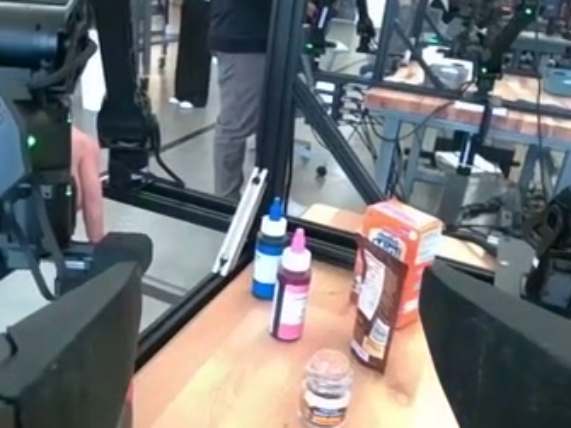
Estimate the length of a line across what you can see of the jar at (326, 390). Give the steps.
Real span ≈ 3.8 cm
Edge pixels: (304, 387), (351, 395)
Span in the image = √((351 - 304)² + (395 - 387)²) = 48 px
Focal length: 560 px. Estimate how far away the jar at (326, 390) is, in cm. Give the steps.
Distance = focal length · real span / span in the image = 560 · 3.8 / 48 = 44.3 cm
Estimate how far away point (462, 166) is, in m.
3.15
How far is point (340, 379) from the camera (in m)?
0.44
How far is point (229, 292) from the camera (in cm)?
65.3
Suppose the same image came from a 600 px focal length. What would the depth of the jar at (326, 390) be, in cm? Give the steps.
Distance = focal length · real span / span in the image = 600 · 3.8 / 48 = 47.5 cm
